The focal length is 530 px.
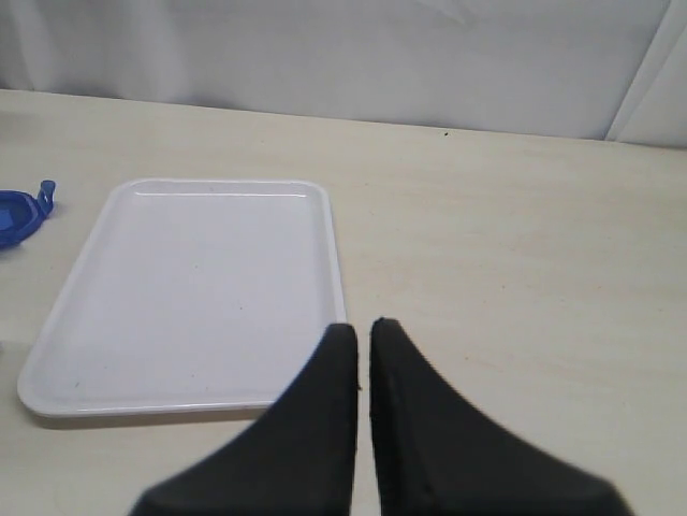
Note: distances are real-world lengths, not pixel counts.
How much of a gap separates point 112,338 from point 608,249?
0.393 meters

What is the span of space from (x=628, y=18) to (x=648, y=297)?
0.299 meters

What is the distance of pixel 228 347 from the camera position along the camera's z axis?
34.0cm

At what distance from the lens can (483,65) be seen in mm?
577

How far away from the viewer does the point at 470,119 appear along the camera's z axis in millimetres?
618

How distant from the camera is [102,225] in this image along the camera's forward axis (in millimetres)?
421

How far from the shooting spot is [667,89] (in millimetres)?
576

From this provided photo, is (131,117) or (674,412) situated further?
(131,117)

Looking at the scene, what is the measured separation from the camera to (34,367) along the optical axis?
31.4cm

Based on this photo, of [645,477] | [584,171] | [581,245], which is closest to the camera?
[645,477]

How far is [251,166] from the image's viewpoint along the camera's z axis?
52.8cm

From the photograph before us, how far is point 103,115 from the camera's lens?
59.7 cm

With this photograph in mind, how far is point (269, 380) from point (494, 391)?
13.8 centimetres

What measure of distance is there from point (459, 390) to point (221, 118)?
42.3 centimetres

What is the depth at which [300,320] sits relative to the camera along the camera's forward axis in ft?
1.187

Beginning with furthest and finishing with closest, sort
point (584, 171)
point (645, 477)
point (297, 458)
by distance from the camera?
point (584, 171)
point (645, 477)
point (297, 458)

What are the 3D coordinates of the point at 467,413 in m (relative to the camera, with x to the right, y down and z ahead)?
(0.018, 0.025, 0.076)

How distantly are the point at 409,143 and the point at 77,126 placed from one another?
359 millimetres

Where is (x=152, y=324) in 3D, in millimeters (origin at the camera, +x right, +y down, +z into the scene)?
(-125, 58, 352)

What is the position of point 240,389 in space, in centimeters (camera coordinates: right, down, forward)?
(-6.0, 9.1, 31.6)

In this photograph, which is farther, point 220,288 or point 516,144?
point 516,144
